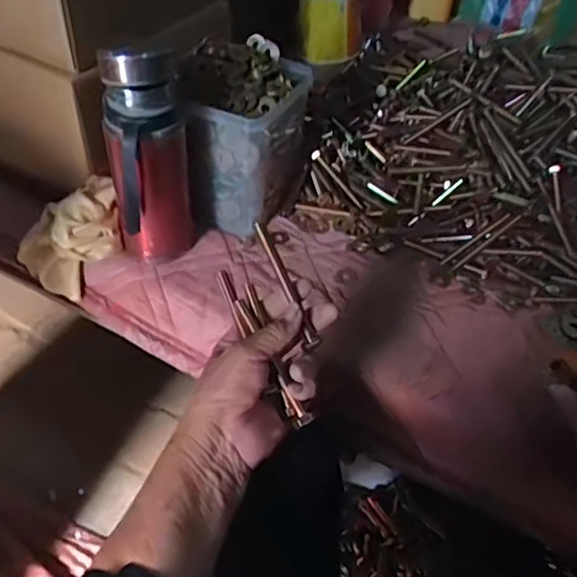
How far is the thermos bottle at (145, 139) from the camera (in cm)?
58.9
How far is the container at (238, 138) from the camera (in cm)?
69.4
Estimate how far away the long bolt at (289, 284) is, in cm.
43.1
